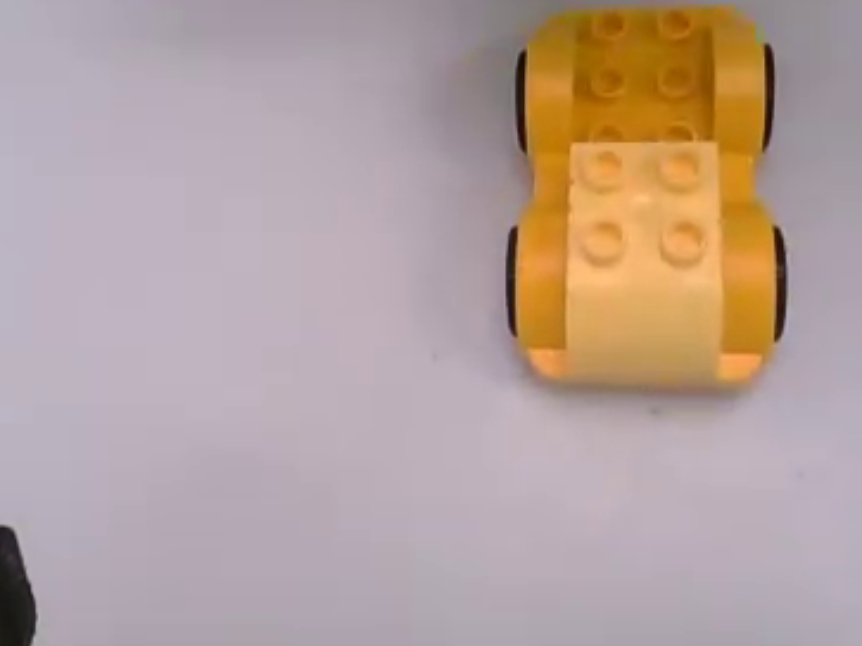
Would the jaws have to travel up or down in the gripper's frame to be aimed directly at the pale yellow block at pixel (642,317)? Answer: Down
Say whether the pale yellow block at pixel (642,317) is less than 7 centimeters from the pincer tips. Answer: No
